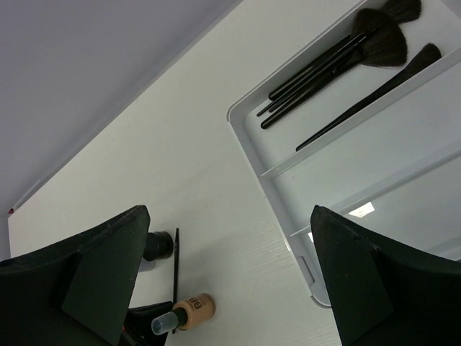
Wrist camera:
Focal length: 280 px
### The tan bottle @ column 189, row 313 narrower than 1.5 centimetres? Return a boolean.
False

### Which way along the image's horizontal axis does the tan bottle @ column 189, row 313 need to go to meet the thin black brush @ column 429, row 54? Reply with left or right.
Right

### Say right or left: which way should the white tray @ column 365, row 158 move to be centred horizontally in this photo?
Left

